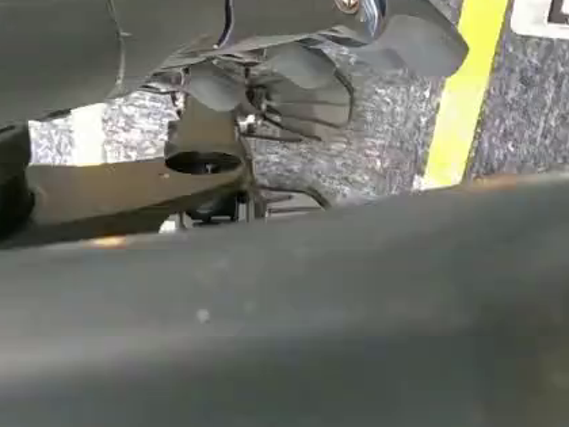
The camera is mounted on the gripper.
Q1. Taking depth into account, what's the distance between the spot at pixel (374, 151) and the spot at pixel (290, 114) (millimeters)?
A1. Somewhere around 100 millimeters.

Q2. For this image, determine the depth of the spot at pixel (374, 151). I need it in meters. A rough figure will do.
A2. It's 0.64 meters away.

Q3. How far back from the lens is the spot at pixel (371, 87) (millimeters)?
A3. 610 millimeters, roughly.

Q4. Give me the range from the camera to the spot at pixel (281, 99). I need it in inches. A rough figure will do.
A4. Maybe 25 inches.

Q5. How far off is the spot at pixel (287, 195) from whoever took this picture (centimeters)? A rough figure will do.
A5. I'd estimate 68 centimeters.

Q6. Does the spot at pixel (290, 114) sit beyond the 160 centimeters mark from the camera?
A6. No

